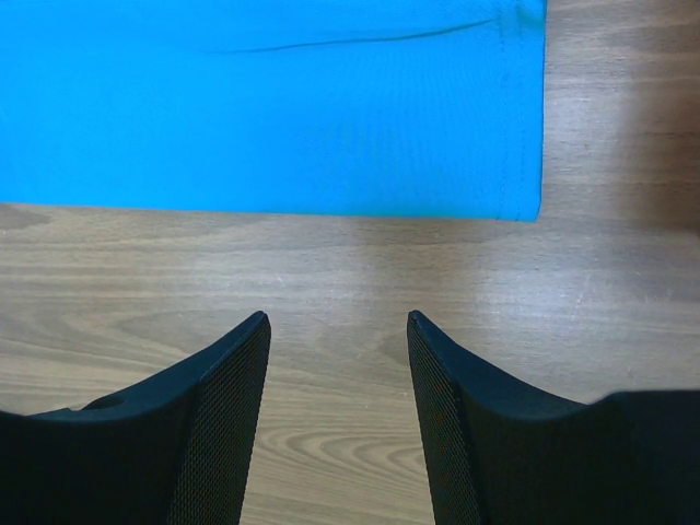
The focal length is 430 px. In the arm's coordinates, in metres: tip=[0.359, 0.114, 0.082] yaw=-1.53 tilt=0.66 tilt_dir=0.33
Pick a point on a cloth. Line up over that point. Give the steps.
Cloth: at (397, 108)
Going straight down, the gripper lands at: (369, 271)
Gap right in the image ≈ 0.013 m
Gap up in the image ≈ 0.076 m
Image right, in the arm's axes = (cos(yaw), sin(yaw)) = (cos(-1.53), sin(-1.53)) = (0.041, -0.999)
Image up, in the arm's axes = (-sin(yaw), cos(yaw)) = (0.999, 0.041)
Move = gap right × image right + gap up × image up = 0.013 × (0.041, -0.999) + 0.076 × (0.999, 0.041) = (0.076, -0.010) m
Goal = tip + move = (0.359, 0.114) + (0.076, -0.010) = (0.435, 0.104) m
Length of the move = √(0.076² + (-0.010)²) = 0.077 m
Lined up to begin with (within 0.02 m)? 0.077 ≥ 0.02, so no
